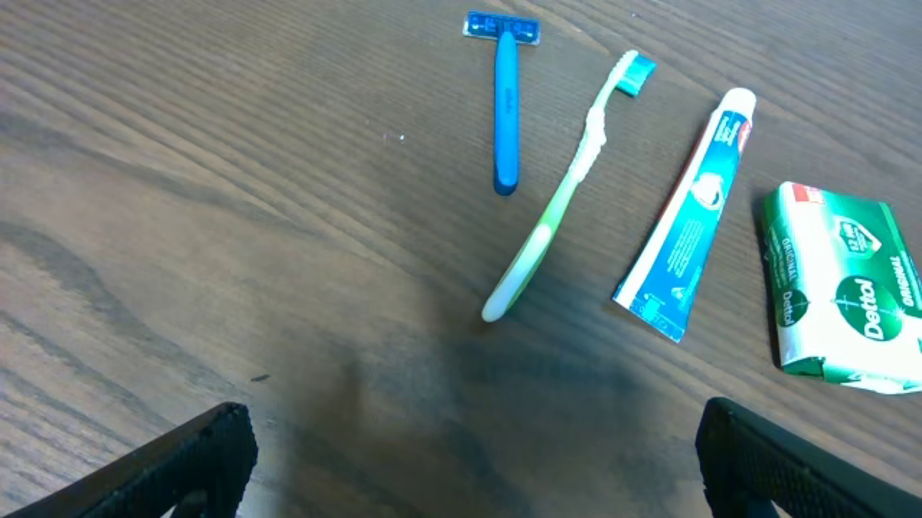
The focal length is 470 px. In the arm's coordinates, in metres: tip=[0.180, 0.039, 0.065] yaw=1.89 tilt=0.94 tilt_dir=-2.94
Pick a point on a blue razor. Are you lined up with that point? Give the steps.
Blue razor: at (510, 29)
Spot straight below the gripper: (425, 455)
Error right in the picture ~ 0.036 m
Error up in the picture ~ 0.217 m
Picture right, in the arm's axes = (cos(yaw), sin(yaw)) = (cos(1.89), sin(1.89)) = (-0.314, 0.949)
Picture up, in the arm's axes = (-sin(yaw), cos(yaw)) = (-0.949, -0.314)
Move = error right * picture right + error up * picture up = 0.036 * (-0.314, 0.949) + 0.217 * (-0.949, -0.314) = (-0.217, -0.034) m
New position = tip + move = (0.180, 0.039) + (-0.217, -0.034) = (-0.037, 0.005) m
Length of the move = sqrt((-0.217)**2 + (-0.034)**2) = 0.220 m
Lined up (within 0.02 m)? 0.220 >= 0.02, so no
